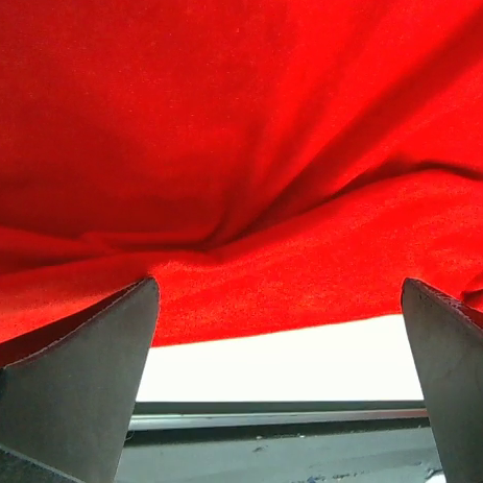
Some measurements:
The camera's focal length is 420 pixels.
[request] How far forward until the jaws are level with the red cloth at (282,139)? Round it.
[reply] It's 0.05 metres.
